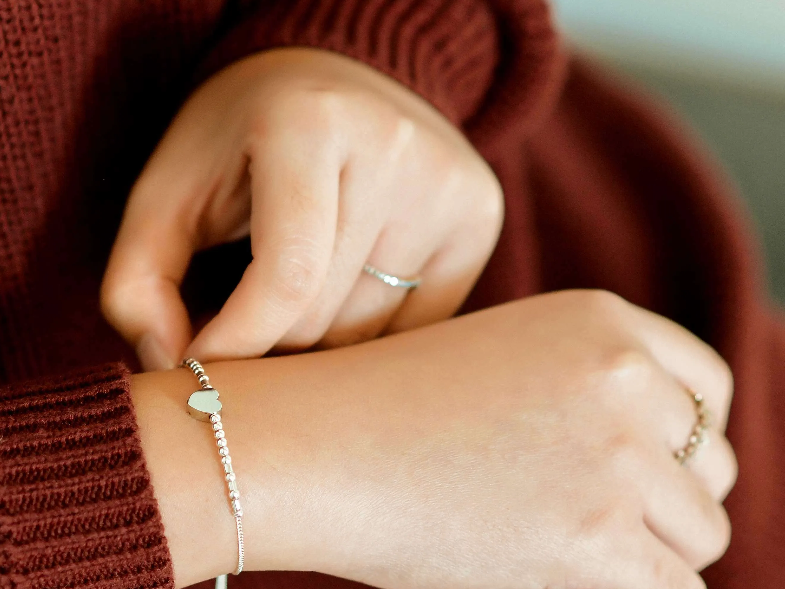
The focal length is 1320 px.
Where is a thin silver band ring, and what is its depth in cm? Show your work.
Location: (393, 278)
Edge pixels: (362, 268), (418, 285)
Apparent span = √((418 − 362)² + (285 − 268)²) = 59 px
Actual span ≈ 1.6 cm
Distance from the camera = focal length × actual span ÷ apparent span = 1320 × 1.6 ÷ 59 = 35.8 cm
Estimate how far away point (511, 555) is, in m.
0.331
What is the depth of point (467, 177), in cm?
35.7
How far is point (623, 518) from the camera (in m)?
0.335
